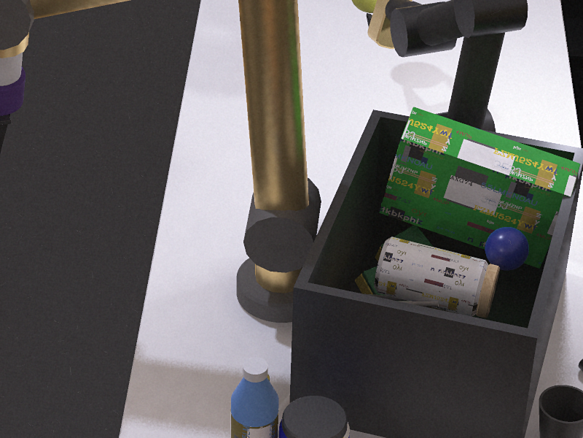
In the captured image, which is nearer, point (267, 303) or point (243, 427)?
point (243, 427)

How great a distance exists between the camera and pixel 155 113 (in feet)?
12.811

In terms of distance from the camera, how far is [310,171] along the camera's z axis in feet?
8.476

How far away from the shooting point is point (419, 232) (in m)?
2.344

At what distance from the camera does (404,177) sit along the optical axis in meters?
2.258

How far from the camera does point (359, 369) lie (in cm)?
208.1

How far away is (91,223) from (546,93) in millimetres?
1193

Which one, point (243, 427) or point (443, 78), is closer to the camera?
point (243, 427)

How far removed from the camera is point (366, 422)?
6.999 feet

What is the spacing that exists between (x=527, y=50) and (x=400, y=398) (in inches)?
38.42

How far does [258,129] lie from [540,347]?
45.2cm

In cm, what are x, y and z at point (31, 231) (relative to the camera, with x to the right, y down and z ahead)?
(-55.3, 2.7, 354.9)

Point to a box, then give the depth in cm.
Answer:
(476, 184), 222.4 cm

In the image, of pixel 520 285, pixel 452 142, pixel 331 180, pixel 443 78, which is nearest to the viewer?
pixel 452 142

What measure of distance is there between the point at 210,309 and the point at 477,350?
46.5 centimetres

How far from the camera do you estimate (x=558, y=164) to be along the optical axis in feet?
7.278

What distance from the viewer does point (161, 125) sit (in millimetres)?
3866

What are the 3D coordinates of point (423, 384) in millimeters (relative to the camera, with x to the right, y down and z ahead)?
(163, 205, 2066)

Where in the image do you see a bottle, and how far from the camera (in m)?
(254,403), 1.982 m
